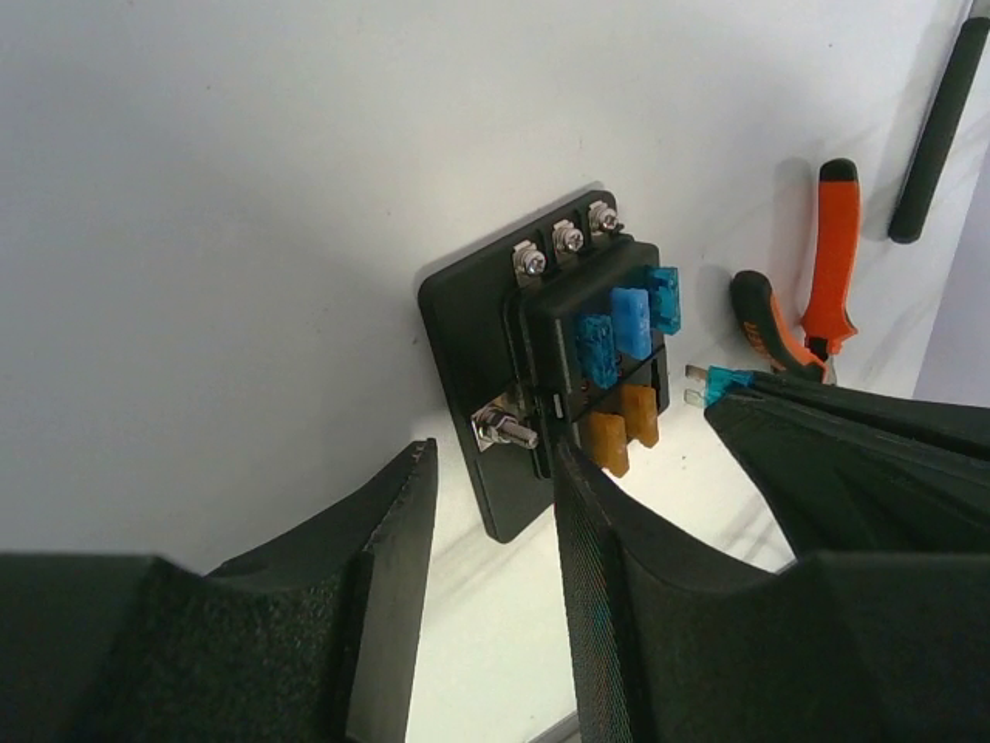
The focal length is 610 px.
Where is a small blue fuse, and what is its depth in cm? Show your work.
Location: (630, 302)
Opposite edges: (629, 289), (634, 358)
Apparent span = sqrt((634 - 629)^2 + (358 - 289)^2) = 69 px
Actual span: about 1.9 cm
Distance from the camera = focal length * actual span / apparent span = 610 * 1.9 / 69 = 16.8 cm
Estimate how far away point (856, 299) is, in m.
0.37
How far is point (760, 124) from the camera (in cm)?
23.0
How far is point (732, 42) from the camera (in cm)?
20.3
